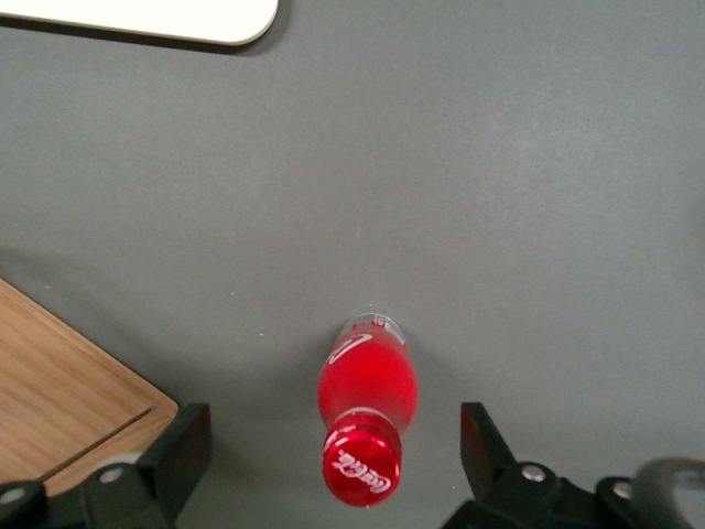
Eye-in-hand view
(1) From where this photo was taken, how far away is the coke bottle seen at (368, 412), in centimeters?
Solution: From where the picture was taken, the coke bottle seen at (368, 412) is about 15.8 cm away.
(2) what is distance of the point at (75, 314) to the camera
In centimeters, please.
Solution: In this image, the depth of the point at (75, 314) is roughly 33.1 cm.
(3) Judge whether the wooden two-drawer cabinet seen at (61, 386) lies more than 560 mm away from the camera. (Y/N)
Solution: N.
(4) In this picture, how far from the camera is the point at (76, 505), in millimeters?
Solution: The z-distance from the camera to the point at (76, 505) is 94 mm.
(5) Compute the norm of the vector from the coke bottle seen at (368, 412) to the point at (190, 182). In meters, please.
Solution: distance from the coke bottle seen at (368, 412) to the point at (190, 182) is roughly 0.244 m
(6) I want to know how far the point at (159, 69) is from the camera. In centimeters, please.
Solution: Looking through the camera, the point at (159, 69) is about 32.2 cm away.
